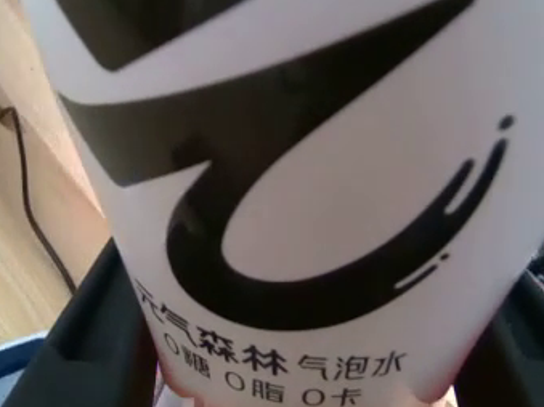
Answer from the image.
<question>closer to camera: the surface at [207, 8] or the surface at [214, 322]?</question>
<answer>the surface at [207, 8]</answer>
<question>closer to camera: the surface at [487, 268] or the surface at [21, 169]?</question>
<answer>the surface at [487, 268]</answer>
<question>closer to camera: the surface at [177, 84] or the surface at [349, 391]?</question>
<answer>the surface at [177, 84]</answer>
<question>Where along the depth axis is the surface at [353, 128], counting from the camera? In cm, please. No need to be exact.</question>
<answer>5 centimetres</answer>
